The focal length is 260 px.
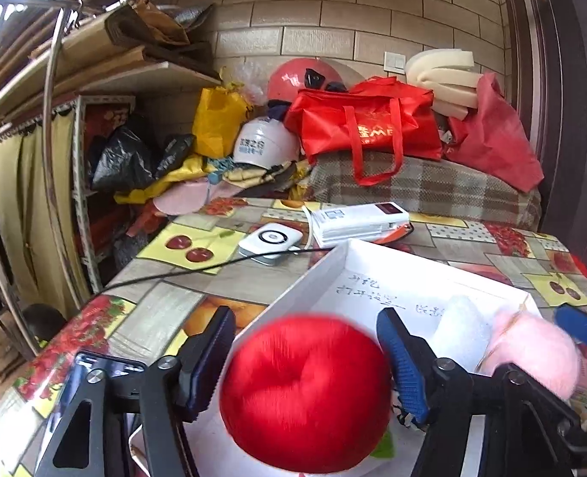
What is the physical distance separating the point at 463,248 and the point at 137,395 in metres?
0.495

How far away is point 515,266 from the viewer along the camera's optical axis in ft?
1.149

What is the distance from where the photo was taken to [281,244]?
349 mm

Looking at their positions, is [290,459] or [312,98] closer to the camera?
[290,459]

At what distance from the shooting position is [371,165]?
61.9 cm

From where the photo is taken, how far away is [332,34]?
769 millimetres

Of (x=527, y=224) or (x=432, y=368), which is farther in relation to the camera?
(x=527, y=224)

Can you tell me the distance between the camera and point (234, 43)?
81.7 cm

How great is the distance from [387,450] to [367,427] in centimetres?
9.2

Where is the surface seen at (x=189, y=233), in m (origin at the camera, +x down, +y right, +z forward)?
(-0.009, -0.158, 0.380)

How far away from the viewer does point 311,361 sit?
8.0 cm

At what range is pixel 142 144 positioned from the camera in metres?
0.711

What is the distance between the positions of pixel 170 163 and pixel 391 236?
0.672 metres

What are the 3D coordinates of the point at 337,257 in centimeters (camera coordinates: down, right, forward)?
(2.1, 4.9, 29.0)

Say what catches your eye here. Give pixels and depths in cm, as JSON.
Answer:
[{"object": "shallow white foam tray", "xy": [415, 268], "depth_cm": 27.3}, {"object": "patterned bench", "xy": [167, 306], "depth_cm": 23.0}, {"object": "round red plush apple", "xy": [308, 396], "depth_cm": 6.9}, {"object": "phone", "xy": [112, 364], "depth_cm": 14.7}]

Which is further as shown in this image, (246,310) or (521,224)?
(521,224)

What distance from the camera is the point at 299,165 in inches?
29.63

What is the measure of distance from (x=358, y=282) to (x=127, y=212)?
0.967 m
